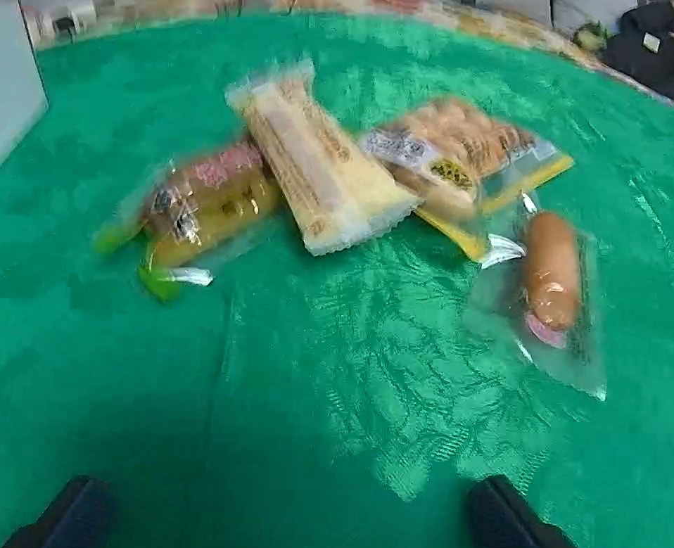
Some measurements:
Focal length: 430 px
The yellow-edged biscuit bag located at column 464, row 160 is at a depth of 17.9 cm.
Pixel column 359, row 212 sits 15.1 cm from the camera.
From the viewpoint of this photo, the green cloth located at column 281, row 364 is 13.0 cm away.
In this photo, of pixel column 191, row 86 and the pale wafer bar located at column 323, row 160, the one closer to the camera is the pale wafer bar located at column 323, row 160.
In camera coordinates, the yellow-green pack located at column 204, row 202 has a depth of 15.2 cm.
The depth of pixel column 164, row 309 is 14.1 cm.
